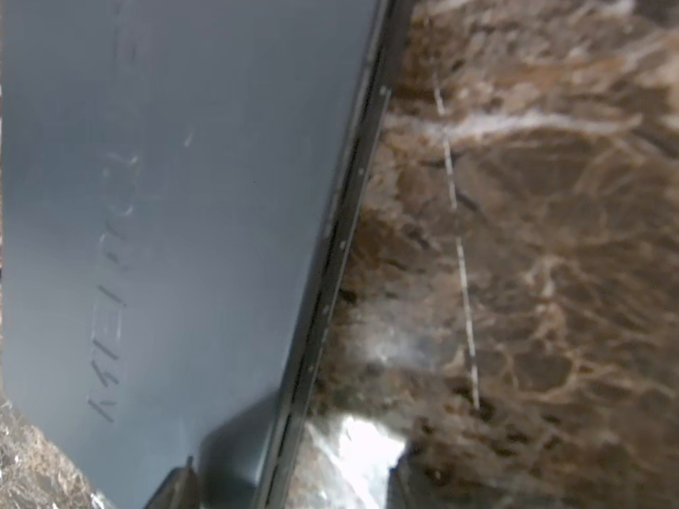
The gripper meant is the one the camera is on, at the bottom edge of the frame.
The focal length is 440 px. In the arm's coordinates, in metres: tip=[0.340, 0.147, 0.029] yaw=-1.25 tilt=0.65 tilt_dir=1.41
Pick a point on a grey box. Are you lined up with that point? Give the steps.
Grey box: pixel (184, 122)
Where the gripper would land if lowered vertically: (327, 446)
Gap right in the picture ~ -0.021 m
Gap up in the picture ~ 0.072 m
Picture right, in the arm's axes = (cos(yaw), sin(yaw)) = (cos(-1.25), sin(-1.25)) = (0.315, -0.949)
Picture up, in the arm's axes = (-sin(yaw), cos(yaw)) = (0.949, 0.315)
Move = gap right * picture right + gap up * picture up = -0.021 * (0.315, -0.949) + 0.072 * (0.949, 0.315) = (0.062, 0.043) m
Target = tip + move = (0.340, 0.147) + (0.062, 0.043) = (0.402, 0.190) m
Length of the move = sqrt(0.062**2 + 0.043**2) = 0.075 m
Lined up (within 0.02 m)? 0.075 >= 0.02, so no
